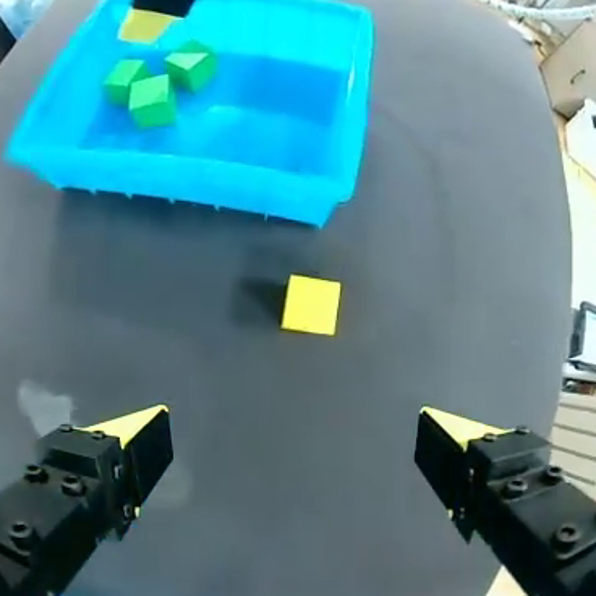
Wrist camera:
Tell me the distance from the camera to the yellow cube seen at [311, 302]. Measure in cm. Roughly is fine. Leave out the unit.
20
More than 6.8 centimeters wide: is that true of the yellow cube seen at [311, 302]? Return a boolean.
False
